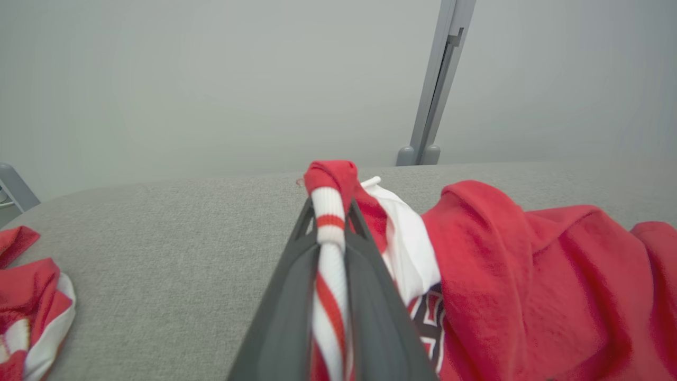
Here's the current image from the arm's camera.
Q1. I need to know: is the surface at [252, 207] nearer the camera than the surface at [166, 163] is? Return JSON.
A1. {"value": true}

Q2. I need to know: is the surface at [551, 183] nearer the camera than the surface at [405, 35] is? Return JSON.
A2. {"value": true}

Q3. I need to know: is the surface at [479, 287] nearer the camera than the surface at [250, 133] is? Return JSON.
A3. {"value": true}

